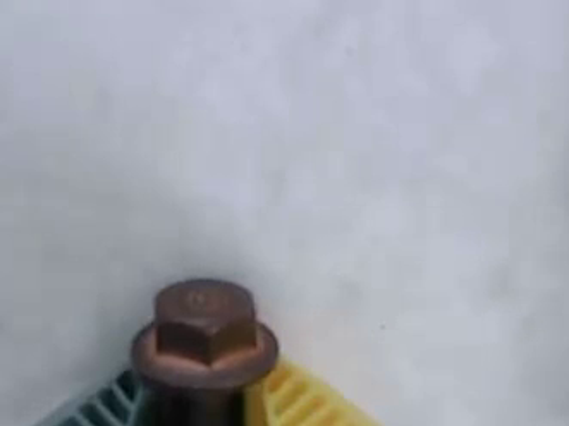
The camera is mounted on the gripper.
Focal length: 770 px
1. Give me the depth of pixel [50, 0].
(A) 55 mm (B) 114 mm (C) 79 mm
B
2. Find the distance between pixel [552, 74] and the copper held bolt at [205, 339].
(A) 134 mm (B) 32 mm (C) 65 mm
C
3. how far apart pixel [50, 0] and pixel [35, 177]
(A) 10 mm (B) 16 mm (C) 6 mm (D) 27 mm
D
